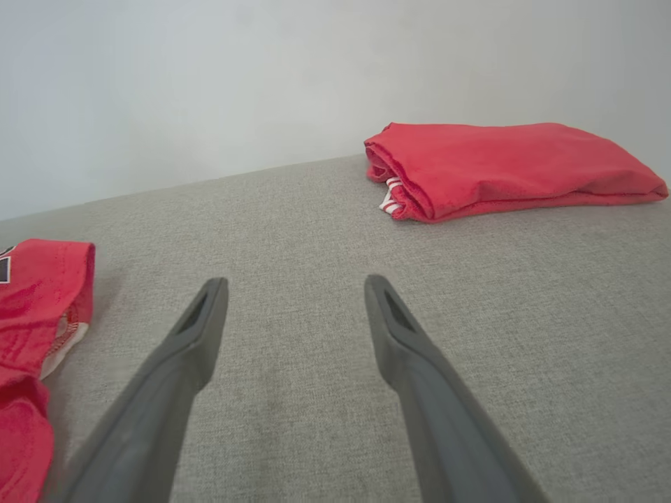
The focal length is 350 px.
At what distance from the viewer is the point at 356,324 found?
0.639 ft

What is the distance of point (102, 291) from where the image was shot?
0.23m

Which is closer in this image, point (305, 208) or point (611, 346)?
point (611, 346)

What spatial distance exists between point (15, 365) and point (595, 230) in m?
0.37

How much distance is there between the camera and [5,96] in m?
0.46

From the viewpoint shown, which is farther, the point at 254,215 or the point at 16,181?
the point at 16,181

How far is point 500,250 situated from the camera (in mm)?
239

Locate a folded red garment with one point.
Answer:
(511, 168)

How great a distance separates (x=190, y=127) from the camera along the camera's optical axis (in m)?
0.53

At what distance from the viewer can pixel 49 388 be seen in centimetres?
16.9

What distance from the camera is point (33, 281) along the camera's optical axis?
18.9 cm

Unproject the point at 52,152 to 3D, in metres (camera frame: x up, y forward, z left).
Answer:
(0.157, 0.513, 0.445)

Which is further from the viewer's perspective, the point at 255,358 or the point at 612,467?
the point at 255,358

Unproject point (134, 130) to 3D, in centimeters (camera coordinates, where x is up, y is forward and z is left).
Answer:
(18.5, 51.6, 30.7)

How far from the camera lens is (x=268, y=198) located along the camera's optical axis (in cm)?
33.1

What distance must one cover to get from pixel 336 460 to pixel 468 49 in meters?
0.57

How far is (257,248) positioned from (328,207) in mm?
78
